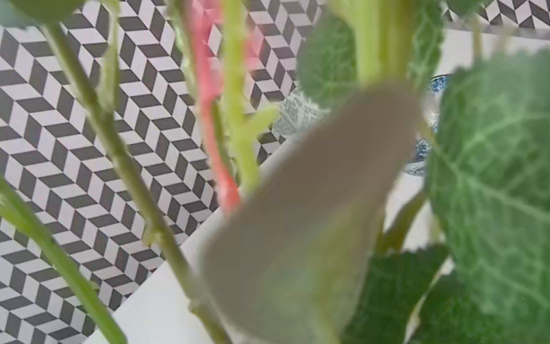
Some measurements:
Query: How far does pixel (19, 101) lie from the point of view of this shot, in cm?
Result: about 52.6 cm
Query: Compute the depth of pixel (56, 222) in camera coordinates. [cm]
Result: about 58.1 cm
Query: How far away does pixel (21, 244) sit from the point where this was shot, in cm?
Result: about 58.1 cm
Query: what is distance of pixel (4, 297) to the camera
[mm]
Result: about 596 mm
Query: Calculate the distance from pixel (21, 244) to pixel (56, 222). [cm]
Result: about 4.9 cm
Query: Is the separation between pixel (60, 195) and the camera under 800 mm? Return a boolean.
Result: true
